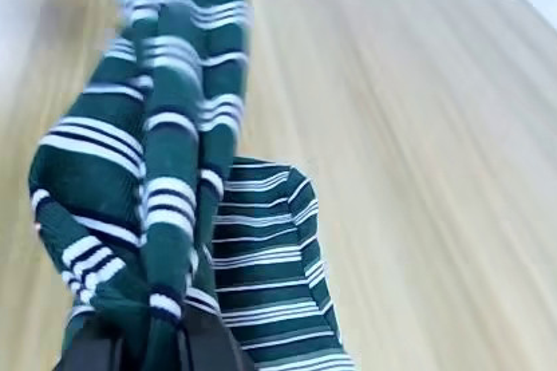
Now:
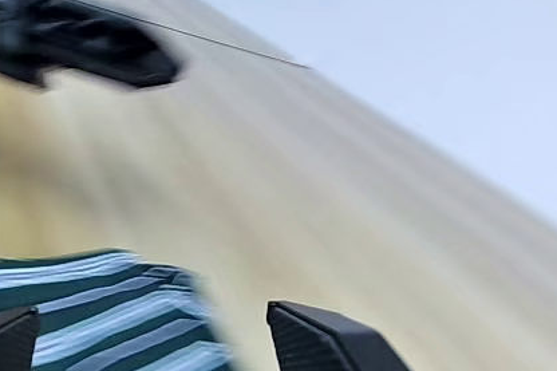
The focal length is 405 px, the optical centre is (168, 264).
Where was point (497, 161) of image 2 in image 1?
out of view
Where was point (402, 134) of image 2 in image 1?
out of view
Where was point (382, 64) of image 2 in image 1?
out of view
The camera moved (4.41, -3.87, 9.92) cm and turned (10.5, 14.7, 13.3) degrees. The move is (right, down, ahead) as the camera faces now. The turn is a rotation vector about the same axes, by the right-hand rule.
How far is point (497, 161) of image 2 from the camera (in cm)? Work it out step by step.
Same point in image 1: out of view, so can't triangulate
Depth by eye ≈ 55.4 cm
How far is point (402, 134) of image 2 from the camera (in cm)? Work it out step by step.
Same point in image 1: out of view, so can't triangulate
Depth by eye ≈ 62.2 cm
